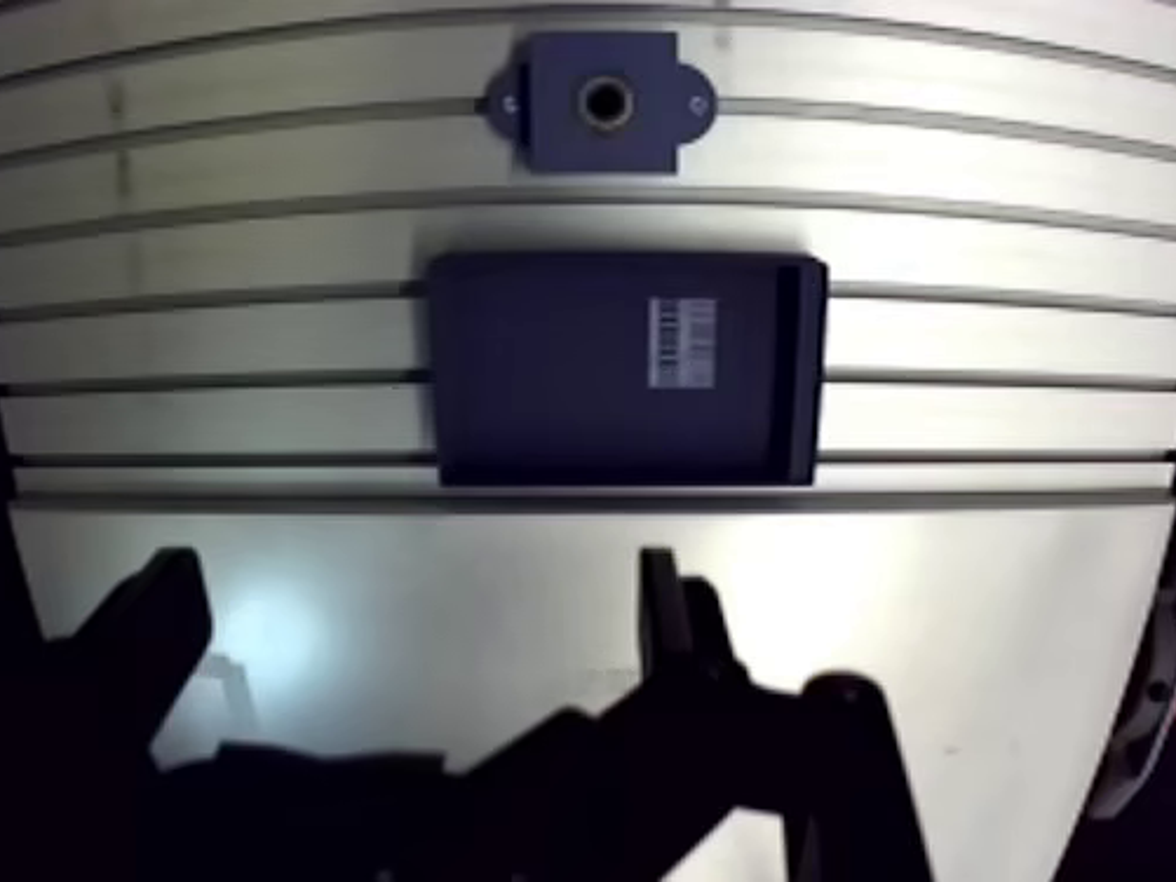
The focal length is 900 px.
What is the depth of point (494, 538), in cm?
52.9
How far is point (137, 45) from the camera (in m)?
0.432
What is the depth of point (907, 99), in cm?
44.1
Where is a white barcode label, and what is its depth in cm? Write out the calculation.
Location: (681, 317)
Edge pixels: (683, 299), (683, 388)
Span in pixels = 388 - 299 = 89 px
Actual span ~ 5.0 cm
Distance from the camera = focal length * actual span / span in pixels = 900 * 5.0 / 89 = 50.6 cm
